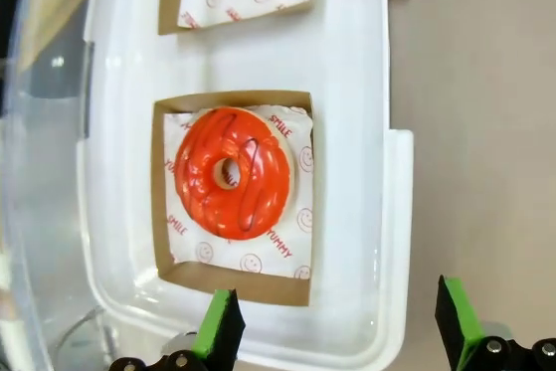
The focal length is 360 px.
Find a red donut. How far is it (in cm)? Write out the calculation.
Location: (241, 212)
Edge pixels: (206, 229), (261, 119)
Size in the image = sqrt((261 - 206)**2 + (229 - 119)**2) = 123 px
Real size ~ 8.6 cm
Distance from the camera = focal length * real size / size in the image = 360 * 8.6 / 123 = 25.2 cm
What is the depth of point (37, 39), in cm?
23.7
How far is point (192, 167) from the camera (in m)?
0.24
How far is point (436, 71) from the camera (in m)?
0.23
